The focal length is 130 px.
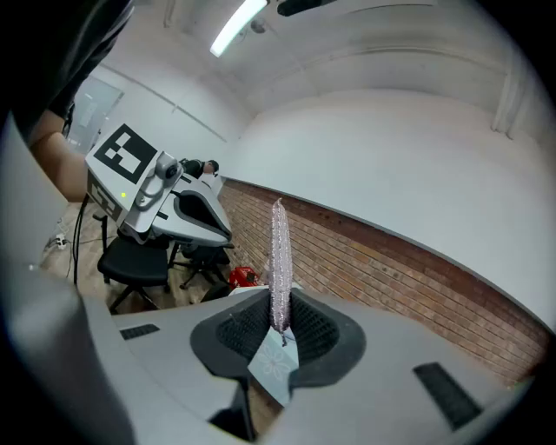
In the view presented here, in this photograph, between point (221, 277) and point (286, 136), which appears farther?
point (221, 277)

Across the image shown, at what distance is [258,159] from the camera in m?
1.770

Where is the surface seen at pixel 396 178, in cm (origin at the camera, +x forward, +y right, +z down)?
(68.9, 78.5, -30.5)

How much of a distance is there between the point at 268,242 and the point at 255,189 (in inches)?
32.38

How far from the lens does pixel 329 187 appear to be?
3.253 feet

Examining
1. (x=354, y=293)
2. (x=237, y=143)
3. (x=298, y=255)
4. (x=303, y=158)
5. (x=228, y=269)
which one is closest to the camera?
(x=354, y=293)

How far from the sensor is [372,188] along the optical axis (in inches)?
30.85

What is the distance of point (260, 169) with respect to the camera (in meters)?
1.661

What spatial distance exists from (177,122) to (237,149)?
1.288m

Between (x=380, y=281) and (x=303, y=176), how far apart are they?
1045 mm

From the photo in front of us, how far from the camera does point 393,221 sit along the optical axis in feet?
2.147

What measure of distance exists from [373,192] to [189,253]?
5.750ft

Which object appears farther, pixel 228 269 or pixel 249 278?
pixel 228 269

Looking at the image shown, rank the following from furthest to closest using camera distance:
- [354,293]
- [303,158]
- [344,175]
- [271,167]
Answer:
1. [271,167]
2. [303,158]
3. [344,175]
4. [354,293]

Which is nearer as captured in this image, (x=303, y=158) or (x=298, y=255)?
(x=298, y=255)

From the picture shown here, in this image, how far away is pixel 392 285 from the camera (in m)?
0.662

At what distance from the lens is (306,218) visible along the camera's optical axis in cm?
120.9

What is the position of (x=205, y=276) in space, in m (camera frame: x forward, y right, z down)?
(1.548, -0.974, 0.696)

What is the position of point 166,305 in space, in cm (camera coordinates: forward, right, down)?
(90.4, -107.0, 77.2)

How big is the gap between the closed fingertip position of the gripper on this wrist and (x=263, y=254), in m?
1.333

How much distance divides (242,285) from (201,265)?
2.212ft

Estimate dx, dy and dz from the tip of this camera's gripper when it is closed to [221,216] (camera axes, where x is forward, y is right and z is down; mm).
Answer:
(83, -79, -64)

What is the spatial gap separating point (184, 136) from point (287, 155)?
2.117m

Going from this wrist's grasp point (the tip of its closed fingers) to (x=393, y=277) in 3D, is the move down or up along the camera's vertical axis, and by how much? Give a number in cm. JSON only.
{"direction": "down", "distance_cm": 29.8}

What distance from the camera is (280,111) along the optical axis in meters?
1.915

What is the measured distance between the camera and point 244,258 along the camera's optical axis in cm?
156.3

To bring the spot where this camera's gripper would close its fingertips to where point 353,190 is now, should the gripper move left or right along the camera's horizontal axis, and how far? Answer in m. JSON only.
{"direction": "right", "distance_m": 0.539}
